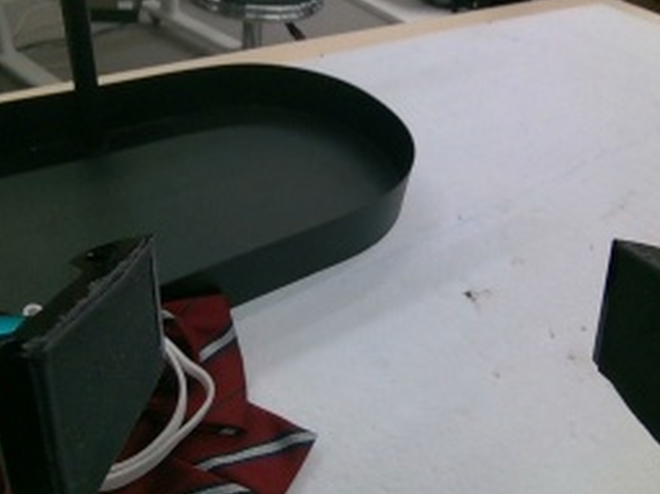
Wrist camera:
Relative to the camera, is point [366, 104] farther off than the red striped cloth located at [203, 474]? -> Yes
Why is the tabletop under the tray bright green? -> The tabletop isn't bright green; it is white or pale grey with some dark marks.
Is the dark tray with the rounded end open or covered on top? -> Open on top
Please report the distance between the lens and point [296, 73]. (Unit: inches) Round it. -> About 14 inches
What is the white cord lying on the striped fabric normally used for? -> A cord like that is normally used to carry power or data to a device.
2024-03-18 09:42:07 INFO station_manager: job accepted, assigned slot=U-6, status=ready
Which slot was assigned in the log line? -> U-6
